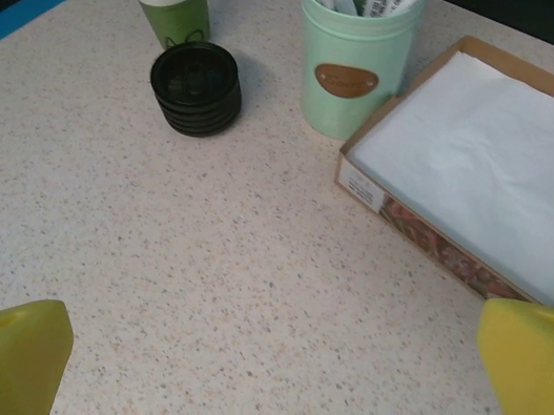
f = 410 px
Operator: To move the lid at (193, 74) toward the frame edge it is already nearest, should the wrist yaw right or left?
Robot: right
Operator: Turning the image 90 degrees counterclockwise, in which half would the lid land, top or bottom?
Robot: bottom
